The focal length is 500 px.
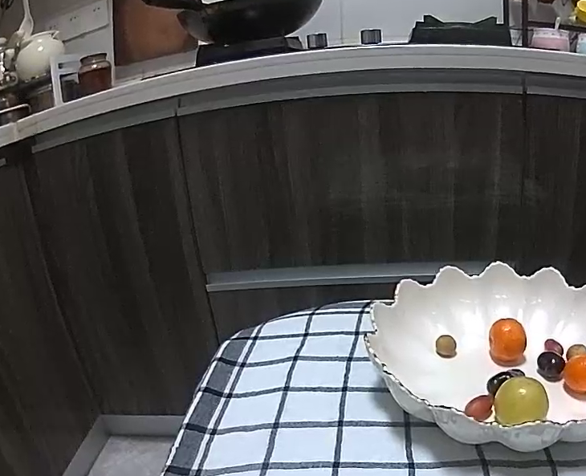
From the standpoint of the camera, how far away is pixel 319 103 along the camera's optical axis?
804 millimetres

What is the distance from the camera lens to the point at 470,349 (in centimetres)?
49.5

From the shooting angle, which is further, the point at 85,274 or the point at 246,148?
the point at 85,274

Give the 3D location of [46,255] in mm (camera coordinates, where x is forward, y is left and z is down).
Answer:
(998, 549, 8)

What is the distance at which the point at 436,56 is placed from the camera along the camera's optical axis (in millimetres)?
721

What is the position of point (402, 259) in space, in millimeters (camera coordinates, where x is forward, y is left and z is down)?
(866, -195, 38)

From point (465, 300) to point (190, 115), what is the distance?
0.57 meters

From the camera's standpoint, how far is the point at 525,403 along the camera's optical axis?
350 mm

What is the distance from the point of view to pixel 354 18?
1252 mm

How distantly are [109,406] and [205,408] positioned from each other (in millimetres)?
790

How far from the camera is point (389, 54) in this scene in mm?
733

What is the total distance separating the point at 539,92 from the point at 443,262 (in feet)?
1.14

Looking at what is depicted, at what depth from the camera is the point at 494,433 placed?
1.037 ft

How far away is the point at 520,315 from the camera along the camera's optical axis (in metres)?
0.52

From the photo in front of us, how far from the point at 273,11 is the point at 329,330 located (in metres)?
0.70

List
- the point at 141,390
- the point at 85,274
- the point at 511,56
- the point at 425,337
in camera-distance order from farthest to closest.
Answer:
1. the point at 141,390
2. the point at 85,274
3. the point at 511,56
4. the point at 425,337

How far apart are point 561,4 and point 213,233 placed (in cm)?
102.0

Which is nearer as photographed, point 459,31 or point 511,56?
point 511,56

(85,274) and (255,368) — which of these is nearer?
(255,368)

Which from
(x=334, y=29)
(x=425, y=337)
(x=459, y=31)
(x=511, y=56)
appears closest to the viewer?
(x=425, y=337)

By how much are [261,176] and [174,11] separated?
774 millimetres

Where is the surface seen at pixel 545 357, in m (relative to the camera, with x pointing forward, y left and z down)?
(0.424, -0.245, 0.111)

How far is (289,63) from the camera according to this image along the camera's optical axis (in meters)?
0.77
